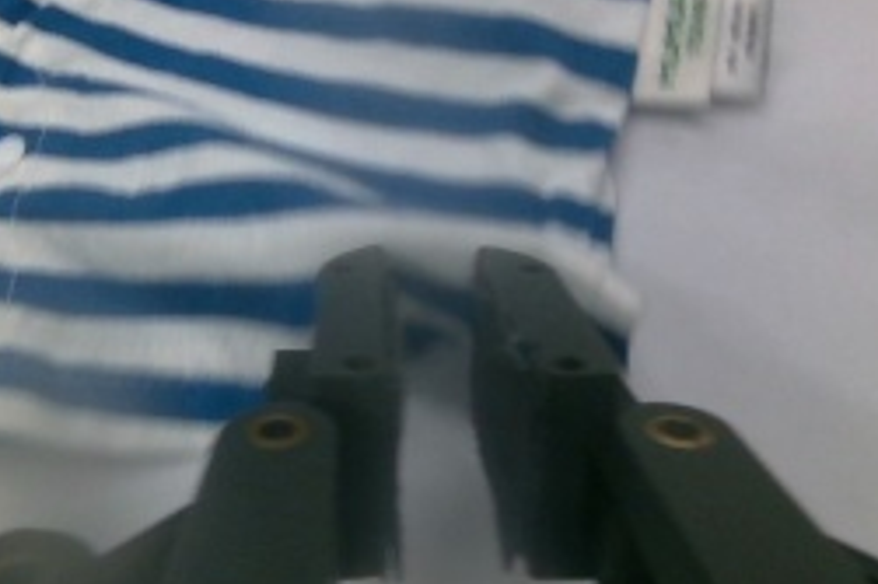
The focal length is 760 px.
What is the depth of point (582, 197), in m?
0.139
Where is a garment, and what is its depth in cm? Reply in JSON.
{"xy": [264, 57], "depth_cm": 18.0}
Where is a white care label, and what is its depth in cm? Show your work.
Location: (704, 40)
Edge pixels: (648, 27), (768, 47)
Size in pixels = sqrt((768 - 648)^2 + (47 - 27)^2) = 122 px
Real size: about 2.5 cm
Depth = focal length * real size / size in pixels = 760 * 2.5 / 122 = 15.6 cm
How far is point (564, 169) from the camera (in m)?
0.146
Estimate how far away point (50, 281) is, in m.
0.148
